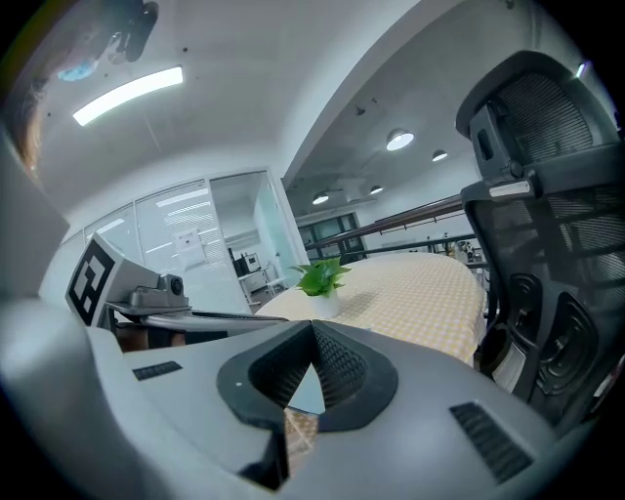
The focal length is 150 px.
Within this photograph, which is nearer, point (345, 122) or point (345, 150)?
point (345, 122)

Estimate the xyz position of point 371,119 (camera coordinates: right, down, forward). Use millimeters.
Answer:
(1253, -2699, 2379)

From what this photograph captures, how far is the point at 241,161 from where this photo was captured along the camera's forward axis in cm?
189.9

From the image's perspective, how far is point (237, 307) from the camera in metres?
1.743

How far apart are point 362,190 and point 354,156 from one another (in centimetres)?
176.8

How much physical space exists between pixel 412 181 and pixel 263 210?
196.19 inches

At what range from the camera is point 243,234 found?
3.952m

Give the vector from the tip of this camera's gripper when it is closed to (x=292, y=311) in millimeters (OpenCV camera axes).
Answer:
(-78, 225, 514)

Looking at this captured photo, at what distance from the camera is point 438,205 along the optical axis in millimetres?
696

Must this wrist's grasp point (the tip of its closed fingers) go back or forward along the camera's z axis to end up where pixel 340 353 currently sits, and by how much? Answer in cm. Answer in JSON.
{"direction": "back", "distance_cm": 3.7}

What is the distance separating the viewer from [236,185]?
2136 millimetres

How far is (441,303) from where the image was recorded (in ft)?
0.971

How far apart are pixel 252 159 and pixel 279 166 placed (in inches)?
17.38

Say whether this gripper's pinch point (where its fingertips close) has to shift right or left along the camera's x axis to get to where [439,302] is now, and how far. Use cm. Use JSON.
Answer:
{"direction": "right", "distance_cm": 34.4}

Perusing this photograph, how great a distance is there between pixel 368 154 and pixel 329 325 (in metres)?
4.921

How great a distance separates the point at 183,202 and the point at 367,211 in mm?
5969

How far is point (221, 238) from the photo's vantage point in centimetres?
173.5

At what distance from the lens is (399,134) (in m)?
1.750

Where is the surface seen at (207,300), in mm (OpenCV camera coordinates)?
(-1311, 655, 1576)

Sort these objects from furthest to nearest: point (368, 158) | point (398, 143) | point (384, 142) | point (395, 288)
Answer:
point (368, 158) > point (384, 142) > point (398, 143) > point (395, 288)

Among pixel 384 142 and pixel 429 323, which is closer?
pixel 429 323

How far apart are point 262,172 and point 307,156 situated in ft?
2.501

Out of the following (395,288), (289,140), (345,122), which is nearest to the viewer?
(395,288)

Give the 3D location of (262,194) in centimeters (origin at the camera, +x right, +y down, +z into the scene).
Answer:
(-90.2, -97.6, 252.6)

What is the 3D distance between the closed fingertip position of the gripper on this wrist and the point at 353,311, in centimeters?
40.8

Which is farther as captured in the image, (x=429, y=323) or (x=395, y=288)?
(x=395, y=288)

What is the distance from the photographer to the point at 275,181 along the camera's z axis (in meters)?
2.118
